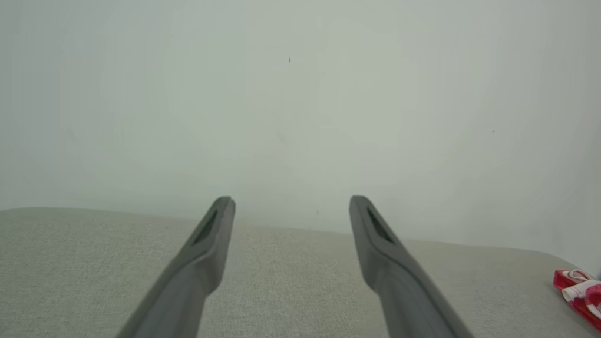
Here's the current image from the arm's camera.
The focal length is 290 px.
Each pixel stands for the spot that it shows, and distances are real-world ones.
distance the spot at (59, 192) and the spot at (387, 301)
No need to be exact.

approximately 64 centimeters

the depth at the spot at (267, 330)? No need to be exact.

approximately 24 centimeters

Give an estimate of the distance between the spot at (267, 330) and the spot at (296, 13). No need to be exact.

approximately 47 centimeters

Tell me the distance from the camera to the spot at (477, 15). No need to be exact.

approximately 56 centimeters

What depth would a depth sensor at the camera report for the spot at (29, 86)? No need to be exact.

approximately 42 centimeters

How far away from the viewer does the spot at (59, 192) sit? No need to be exact.

approximately 50 centimeters

Which is farther from the spot the photo was taken from, the spot at (387, 301) or the spot at (296, 13)?

the spot at (296, 13)

